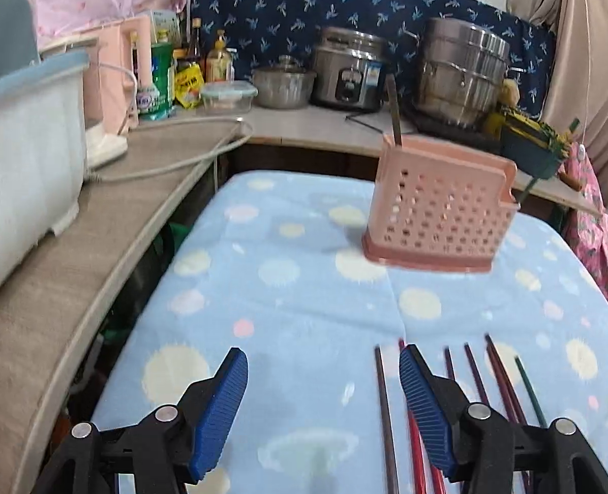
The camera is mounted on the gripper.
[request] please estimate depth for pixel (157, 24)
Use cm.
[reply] 75.3 cm.
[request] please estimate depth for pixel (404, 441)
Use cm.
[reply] 20.0 cm.
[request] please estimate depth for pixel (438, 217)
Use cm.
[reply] 33.0 cm.
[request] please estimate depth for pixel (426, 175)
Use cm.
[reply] 30.2 cm.
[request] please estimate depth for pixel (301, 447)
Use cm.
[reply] 19.5 cm.
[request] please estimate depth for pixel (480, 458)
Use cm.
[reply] 5.0 cm.
